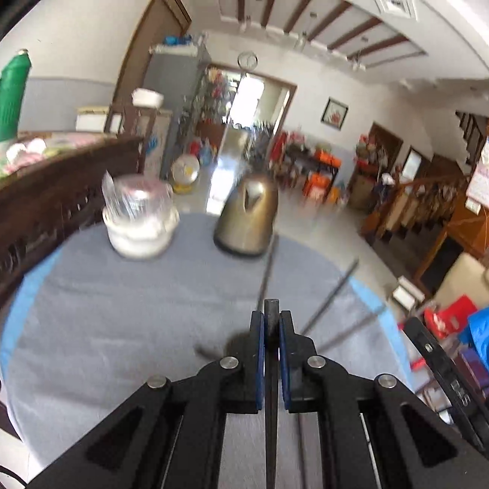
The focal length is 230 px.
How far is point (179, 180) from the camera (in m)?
2.358
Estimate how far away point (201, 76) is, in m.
2.402
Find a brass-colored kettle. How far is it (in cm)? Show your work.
Pixel: (243, 228)
Edges: (237, 254), (258, 173)
Size in pixels = √((258 - 237)² + (254 - 173)²) = 84 px
Physical size ≈ 21.0 cm
Distance from the camera = focal length · physical size / size in pixels = 230 · 21.0 / 84 = 57.5 cm
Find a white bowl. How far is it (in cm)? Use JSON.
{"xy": [135, 242], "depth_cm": 41.9}
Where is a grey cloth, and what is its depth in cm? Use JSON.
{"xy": [110, 321], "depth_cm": 30.9}
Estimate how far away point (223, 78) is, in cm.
338.1
